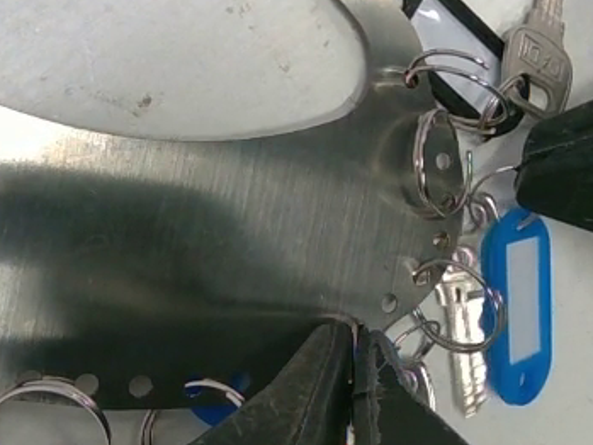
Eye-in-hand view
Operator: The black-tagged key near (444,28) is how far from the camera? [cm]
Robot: 16.7 centimeters
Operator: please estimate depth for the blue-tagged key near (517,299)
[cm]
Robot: 17.5 centimeters
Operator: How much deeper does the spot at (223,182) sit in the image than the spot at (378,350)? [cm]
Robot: 2.3 centimeters
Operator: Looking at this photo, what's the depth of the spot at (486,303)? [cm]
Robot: 17.3 centimeters
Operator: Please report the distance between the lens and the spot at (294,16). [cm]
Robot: 15.4 centimeters
